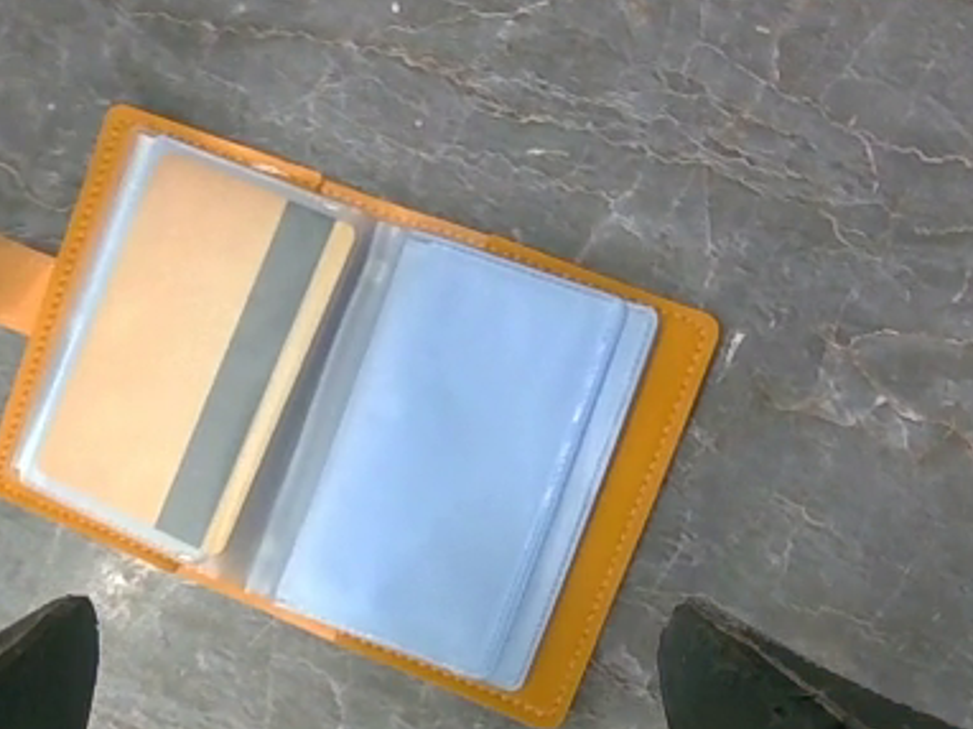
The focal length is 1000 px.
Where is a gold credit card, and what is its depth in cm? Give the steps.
Location: (215, 296)
Edge pixels: (117, 511), (260, 181)
Size in pixels = √((260 − 117)² + (511 − 181)²) = 360 px
Real size ≈ 8.7 cm
Distance from the camera = focal length × real size ÷ size in pixels = 1000 × 8.7 ÷ 360 = 24.2 cm
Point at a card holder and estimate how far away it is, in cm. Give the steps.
Location: (350, 411)
Edge pixels: (177, 570), (333, 188)
Size in pixels = √((333 − 177)² + (570 − 188)²) = 413 px
Real size ≈ 10.0 cm
Distance from the camera = focal length × real size ÷ size in pixels = 1000 × 10.0 ÷ 413 = 24.2 cm
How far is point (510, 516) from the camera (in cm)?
23.2
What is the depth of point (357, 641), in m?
0.242
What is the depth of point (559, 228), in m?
0.238
